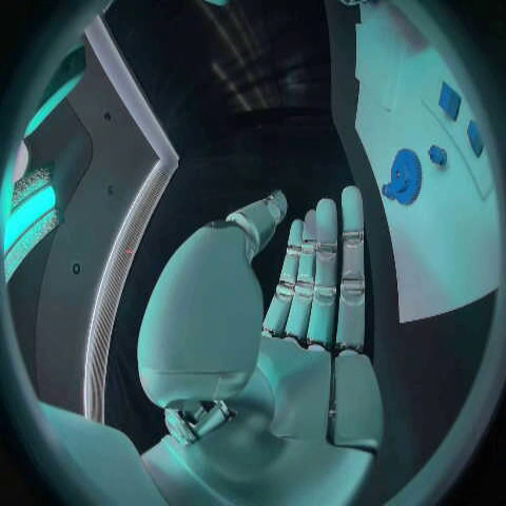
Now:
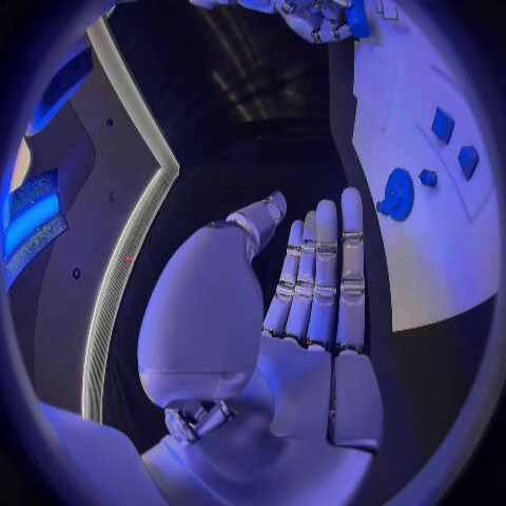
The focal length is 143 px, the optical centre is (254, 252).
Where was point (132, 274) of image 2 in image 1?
[132, 268]
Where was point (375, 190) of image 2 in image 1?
[380, 173]
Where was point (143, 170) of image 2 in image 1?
[142, 162]
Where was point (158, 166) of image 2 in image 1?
[157, 158]
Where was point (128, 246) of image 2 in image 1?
[127, 239]
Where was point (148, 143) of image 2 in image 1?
[146, 136]
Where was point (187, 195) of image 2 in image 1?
[186, 187]
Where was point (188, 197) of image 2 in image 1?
[187, 189]
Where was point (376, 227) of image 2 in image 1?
[381, 214]
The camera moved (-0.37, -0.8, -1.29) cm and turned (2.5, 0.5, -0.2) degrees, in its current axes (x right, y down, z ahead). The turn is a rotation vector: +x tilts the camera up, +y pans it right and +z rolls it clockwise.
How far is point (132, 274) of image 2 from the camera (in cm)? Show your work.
Same point in image 1: (132, 268)
Lens distortion: too large to triangulate
Depth by eye: about 94.2 cm
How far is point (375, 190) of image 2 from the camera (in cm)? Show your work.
Same point in image 1: (380, 173)
Lens distortion: too large to triangulate
Depth by eye: about 20.6 cm
